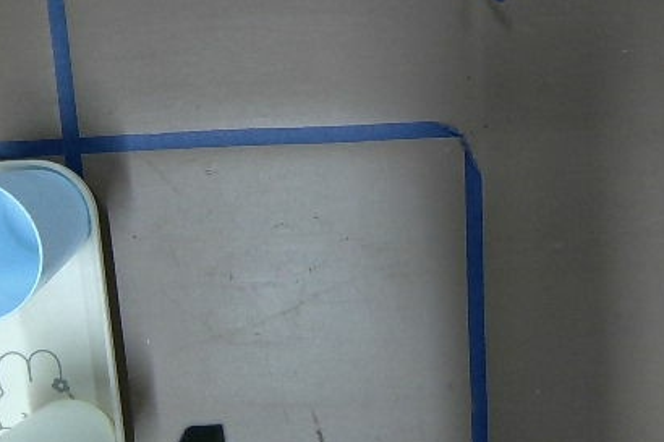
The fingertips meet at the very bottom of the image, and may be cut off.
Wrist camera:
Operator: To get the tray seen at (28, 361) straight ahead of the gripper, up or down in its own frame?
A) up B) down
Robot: B
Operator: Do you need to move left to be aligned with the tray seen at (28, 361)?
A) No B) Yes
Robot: B
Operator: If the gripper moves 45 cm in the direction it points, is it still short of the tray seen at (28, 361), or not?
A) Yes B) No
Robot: B
